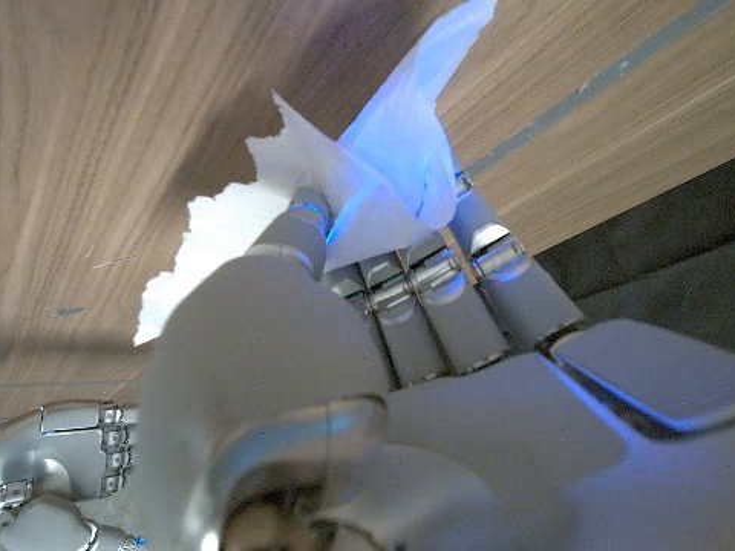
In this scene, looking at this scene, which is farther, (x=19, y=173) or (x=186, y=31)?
(x=19, y=173)

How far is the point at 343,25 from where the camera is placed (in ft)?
0.545

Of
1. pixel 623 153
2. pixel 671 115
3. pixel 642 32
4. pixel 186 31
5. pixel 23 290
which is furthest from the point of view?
pixel 623 153

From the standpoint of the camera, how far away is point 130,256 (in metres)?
0.267

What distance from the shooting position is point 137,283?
0.991 feet

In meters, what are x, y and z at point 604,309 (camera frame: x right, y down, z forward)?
(0.346, 0.048, 0.532)

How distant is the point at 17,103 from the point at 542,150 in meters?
0.340

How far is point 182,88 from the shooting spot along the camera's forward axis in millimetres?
167

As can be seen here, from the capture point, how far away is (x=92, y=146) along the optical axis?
0.585ft

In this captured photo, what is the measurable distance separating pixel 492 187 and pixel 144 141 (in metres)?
0.276

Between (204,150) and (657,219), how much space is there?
58.1 centimetres

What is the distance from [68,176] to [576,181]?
0.416 m

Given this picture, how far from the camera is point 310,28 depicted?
16.3 centimetres

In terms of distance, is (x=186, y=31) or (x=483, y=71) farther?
(x=483, y=71)

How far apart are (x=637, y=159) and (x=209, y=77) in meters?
0.381

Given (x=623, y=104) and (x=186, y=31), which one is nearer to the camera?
(x=186, y=31)

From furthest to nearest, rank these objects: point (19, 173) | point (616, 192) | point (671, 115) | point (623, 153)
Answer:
point (616, 192) → point (623, 153) → point (671, 115) → point (19, 173)

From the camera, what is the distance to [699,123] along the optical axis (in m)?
0.325

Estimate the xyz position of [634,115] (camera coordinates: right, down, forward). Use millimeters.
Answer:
(207, -114, 290)

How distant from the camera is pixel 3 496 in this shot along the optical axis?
27.1cm

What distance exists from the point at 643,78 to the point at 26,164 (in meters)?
0.393

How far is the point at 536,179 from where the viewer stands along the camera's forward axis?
13.14 inches

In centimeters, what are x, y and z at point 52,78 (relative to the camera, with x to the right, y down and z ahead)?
(-14.4, -8.2, 14.7)
